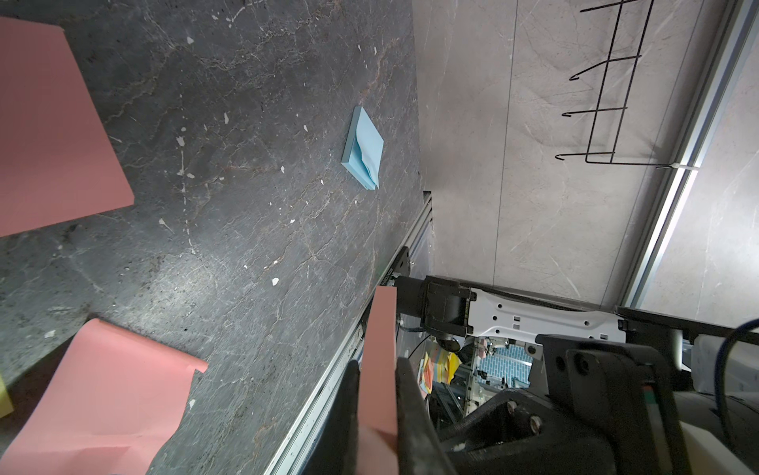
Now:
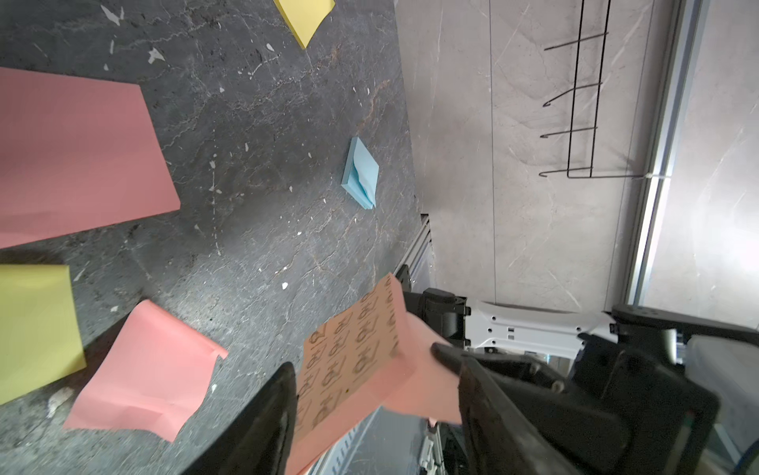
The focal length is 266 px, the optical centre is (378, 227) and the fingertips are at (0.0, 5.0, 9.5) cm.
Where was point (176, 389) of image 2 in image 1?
[143, 418]
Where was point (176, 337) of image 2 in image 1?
[139, 357]
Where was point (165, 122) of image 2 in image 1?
[108, 84]
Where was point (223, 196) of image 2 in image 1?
[196, 181]
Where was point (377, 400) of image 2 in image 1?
out of view
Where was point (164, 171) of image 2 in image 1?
[109, 154]
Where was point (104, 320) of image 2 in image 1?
[35, 349]
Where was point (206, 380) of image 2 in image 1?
[182, 399]
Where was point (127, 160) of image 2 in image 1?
[48, 138]
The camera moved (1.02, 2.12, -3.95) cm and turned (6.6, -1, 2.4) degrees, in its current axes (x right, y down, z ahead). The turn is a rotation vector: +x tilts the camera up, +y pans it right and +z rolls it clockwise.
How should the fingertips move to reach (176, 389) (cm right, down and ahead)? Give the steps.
In image 1: (143, 418)
Lens distortion: small
With the camera's turn undone = (143, 418) rotated by (-6.6, 1, -2.4) degrees = (138, 476)
Disparity in y = 476 - 389 = 87 px
Pixels from centre = 476 - 227 = 249 px
Depth = (focal length · move down - pixels from centre · move ahead) / disparity = (266 · 2.12 - 249 · (-3.95)) / 87 = (563.92 - (-983.55)) / 87 = 1547.47 / 87 = 17.8 cm
Right of the camera ≈ -13.6 cm
Down from the camera ≈ 10.2 cm
Offset = (right, down, depth) - fingertips = (-13.6, 10.2, 17.8) - (0.0, 5.0, 9.5) = (-13.6, 5.2, 8.3) cm
Between the fingers? no
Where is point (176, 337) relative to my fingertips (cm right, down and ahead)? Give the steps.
In image 1: (139, 357)
Lens distortion: small
With the camera's turn undone = (139, 357) rotated by (-6.6, 1, -2.4) degrees = (138, 406)
Disparity in y = 406 - 337 = 69 px
Pixels from centre = 406 - 227 = 179 px
Depth = (focal length · move down - pixels from centre · move ahead) / disparity = (266 · 2.12 - 179 · (-3.95)) / 69 = (563.92 - (-707.05)) / 69 = 1270.97 / 69 = 18.4 cm
Right of the camera ≈ -14.0 cm
Down from the camera ≈ 7.2 cm
Offset = (right, down, depth) - fingertips = (-14.0, 7.2, 18.4) - (0.0, 5.0, 9.5) = (-14.0, 2.2, 8.9) cm
Between the fingers? no
